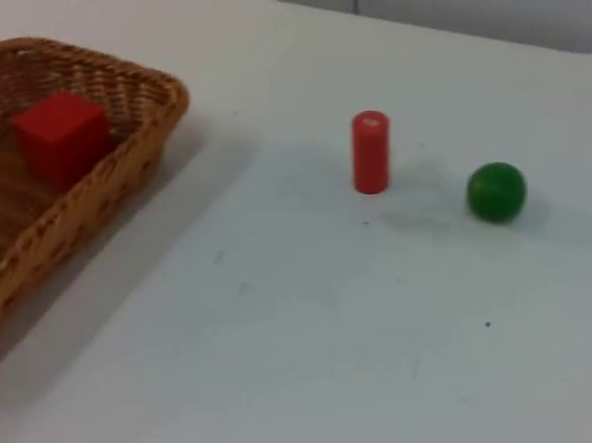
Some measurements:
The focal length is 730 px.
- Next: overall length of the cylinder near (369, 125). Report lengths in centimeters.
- 6.5 cm.
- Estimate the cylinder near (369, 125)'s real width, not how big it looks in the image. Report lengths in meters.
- 0.027 m.
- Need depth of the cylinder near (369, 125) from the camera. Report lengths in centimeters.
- 54.1 cm.
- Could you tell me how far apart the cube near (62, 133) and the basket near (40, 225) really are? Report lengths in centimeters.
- 8.8 cm.
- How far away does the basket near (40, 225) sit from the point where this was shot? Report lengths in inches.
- 18.9 in.
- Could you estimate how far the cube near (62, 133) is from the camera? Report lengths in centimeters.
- 53.0 cm.
